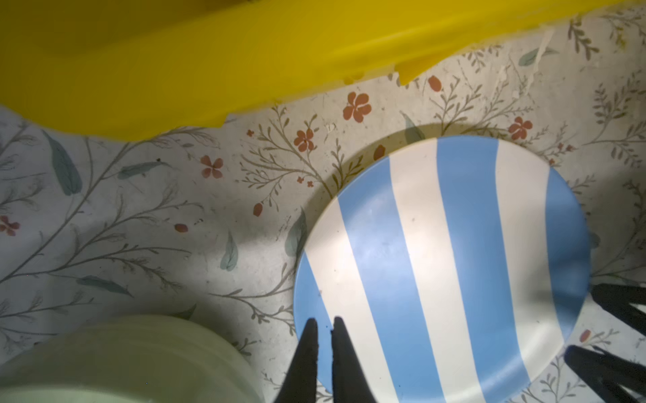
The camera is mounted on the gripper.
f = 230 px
- How far away from the viewer does point x=223, y=384 sit?
A. 6.0 centimetres B. 10.8 centimetres C. 19.4 centimetres
- B
- Find the distance between point x=274, y=211 and the camera.
A. 14.5 centimetres B. 6.7 centimetres C. 4.5 centimetres D. 9.8 centimetres
- A
- How far from the camera would you say point x=259, y=171 is?
A. 13.9 centimetres B. 30.4 centimetres
- A
- So how far away from us is point x=393, y=86 in this picture?
A. 7.0 centimetres B. 25.5 centimetres C. 48.8 centimetres D. 13.3 centimetres
- D
- Looking at this photo, what's the depth of point x=231, y=237?
A. 14.7 centimetres B. 26.9 centimetres
- A
- Quick one: depth of point x=313, y=238?
A. 13.7 centimetres B. 23.7 centimetres
- A
- Guess how far point x=333, y=180 is from the lens.
A. 21.8 centimetres B. 14.3 centimetres
- B
